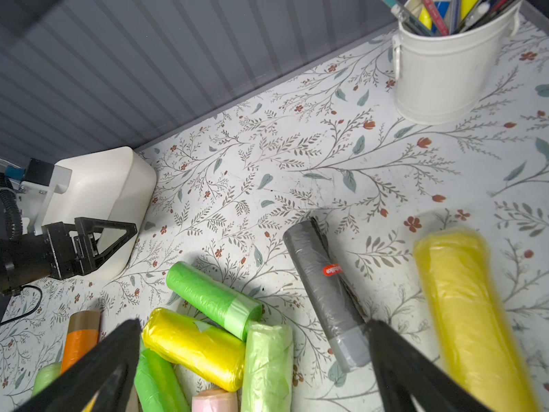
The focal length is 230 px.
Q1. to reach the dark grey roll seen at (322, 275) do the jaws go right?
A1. Yes

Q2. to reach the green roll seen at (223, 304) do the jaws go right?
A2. No

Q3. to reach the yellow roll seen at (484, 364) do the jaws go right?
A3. Yes

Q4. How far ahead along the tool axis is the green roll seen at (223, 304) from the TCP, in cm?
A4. About 14.2 centimeters

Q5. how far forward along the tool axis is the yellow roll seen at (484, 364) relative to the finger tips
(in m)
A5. About 0.042 meters

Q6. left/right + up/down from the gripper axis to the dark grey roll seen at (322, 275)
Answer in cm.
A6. Right by 7.0 centimeters / down by 9.0 centimeters

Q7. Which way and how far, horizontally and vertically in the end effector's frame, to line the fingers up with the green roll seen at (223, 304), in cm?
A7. Left by 4.1 centimeters / down by 14.6 centimeters

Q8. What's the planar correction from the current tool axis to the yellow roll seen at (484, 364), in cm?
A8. Right by 16.9 centimeters / down by 8.9 centimeters

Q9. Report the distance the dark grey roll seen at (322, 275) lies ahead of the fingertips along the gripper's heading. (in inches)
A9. About 5.1 inches

